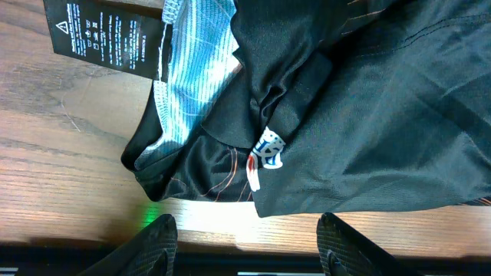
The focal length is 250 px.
**In a list sorted by decreasing x-coordinate, would an object exactly at the image centre come before or after the fabric near (x=354, y=83)?
A. before B. after**
B

**If the picture stays fixed, which way must the frame move to put the fabric near (x=354, y=83) in the centre, right or left?
A. right B. left**
A

